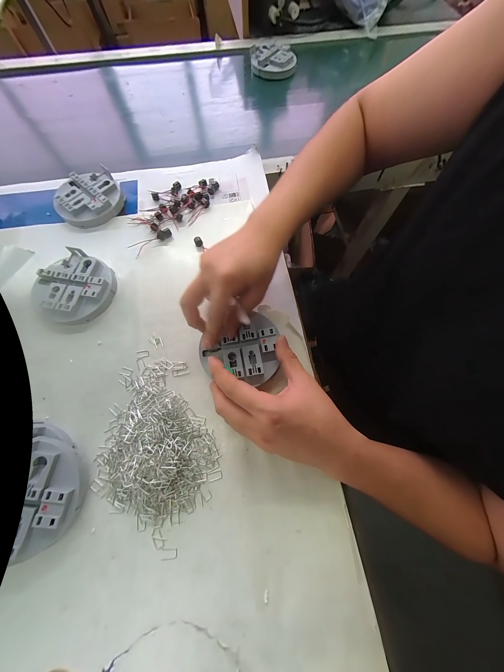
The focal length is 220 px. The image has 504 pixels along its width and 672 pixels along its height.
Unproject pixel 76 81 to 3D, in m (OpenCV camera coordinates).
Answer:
(-0.430, -0.624, 0.546)

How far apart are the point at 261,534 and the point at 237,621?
6.8 cm

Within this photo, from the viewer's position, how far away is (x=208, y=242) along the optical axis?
344mm

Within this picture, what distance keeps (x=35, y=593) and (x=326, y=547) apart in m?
0.28

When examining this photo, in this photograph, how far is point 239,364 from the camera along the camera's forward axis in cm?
26.7

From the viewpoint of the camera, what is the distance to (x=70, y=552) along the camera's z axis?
0.22 meters

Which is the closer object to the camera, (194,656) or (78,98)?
(194,656)

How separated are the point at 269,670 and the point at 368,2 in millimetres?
1188

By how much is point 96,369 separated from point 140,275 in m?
0.14

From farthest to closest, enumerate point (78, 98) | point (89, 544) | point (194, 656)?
1. point (78, 98)
2. point (89, 544)
3. point (194, 656)

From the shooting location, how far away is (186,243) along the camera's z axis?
1.147 feet

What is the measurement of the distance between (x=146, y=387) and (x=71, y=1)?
2.54 m

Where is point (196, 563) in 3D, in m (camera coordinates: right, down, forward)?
(-0.054, 0.223, 0.219)

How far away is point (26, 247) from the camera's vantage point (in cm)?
33.6

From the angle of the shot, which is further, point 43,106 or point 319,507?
point 43,106

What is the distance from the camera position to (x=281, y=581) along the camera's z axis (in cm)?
21.3

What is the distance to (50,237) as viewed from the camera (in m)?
0.35

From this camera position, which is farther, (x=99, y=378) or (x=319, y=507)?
(x=99, y=378)

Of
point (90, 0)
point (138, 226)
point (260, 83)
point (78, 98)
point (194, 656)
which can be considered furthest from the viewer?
point (90, 0)

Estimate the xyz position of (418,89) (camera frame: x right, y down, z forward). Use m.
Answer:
(0.184, -0.273, 0.247)

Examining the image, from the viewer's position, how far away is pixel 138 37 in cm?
148.1

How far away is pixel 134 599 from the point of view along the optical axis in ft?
0.69

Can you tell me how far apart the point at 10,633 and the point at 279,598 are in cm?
24.9
